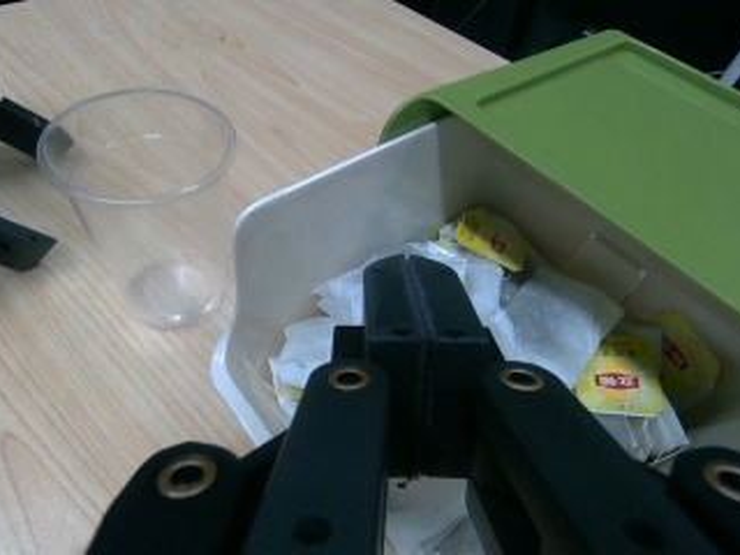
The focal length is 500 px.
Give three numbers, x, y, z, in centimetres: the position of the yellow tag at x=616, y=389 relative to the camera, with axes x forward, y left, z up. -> (18.0, -9.4, -4.0)
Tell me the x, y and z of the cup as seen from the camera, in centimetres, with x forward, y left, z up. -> (22.2, 9.6, 5.7)
